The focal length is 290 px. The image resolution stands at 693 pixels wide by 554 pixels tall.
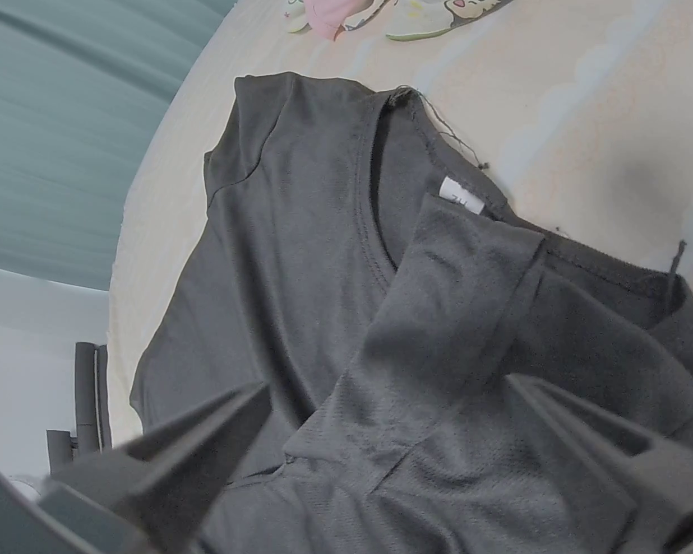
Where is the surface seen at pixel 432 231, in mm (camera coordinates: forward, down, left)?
(114, -18, -35)

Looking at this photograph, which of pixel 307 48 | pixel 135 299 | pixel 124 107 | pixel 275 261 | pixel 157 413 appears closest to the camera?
pixel 275 261

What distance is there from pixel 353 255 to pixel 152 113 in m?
1.680

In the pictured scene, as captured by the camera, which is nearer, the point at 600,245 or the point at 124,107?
the point at 600,245

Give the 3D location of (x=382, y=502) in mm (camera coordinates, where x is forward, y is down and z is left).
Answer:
(115, 103, -14)

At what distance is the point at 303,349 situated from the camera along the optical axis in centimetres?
17.5

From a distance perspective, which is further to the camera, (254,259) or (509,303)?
(254,259)

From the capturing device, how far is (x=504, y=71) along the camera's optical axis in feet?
0.363

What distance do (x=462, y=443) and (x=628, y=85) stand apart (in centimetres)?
16.3

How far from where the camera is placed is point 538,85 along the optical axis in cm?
9.9

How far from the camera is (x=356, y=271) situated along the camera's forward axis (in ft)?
0.502

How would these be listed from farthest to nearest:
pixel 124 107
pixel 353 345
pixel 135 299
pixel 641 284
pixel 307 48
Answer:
pixel 124 107 → pixel 135 299 → pixel 307 48 → pixel 353 345 → pixel 641 284

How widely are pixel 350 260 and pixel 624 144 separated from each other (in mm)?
140

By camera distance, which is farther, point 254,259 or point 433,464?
point 254,259

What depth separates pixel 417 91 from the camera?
14.0 centimetres

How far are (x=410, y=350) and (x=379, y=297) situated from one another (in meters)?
0.034

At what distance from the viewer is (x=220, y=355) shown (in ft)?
0.803

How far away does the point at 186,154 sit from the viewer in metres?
0.479

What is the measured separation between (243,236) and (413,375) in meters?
0.184

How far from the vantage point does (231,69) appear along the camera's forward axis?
425 mm

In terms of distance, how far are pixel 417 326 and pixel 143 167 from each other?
1329 mm

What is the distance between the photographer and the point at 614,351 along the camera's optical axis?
0.237 feet

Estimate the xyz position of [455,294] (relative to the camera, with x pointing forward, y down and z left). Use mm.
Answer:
(107, 7, -42)
